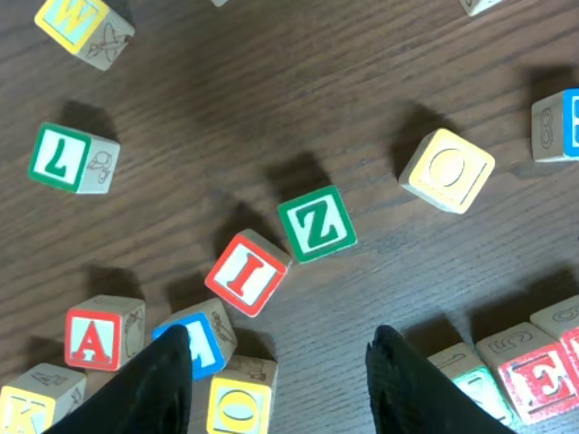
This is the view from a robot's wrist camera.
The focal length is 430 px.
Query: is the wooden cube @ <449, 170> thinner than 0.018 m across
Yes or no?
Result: No.
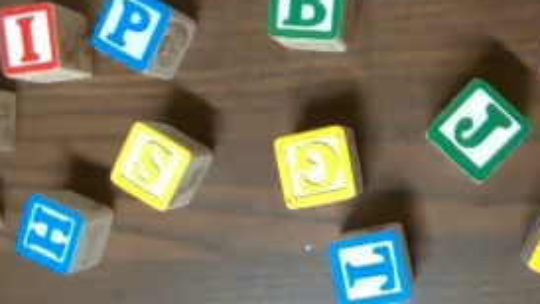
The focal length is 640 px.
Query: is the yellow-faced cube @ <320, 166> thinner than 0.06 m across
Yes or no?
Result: Yes.
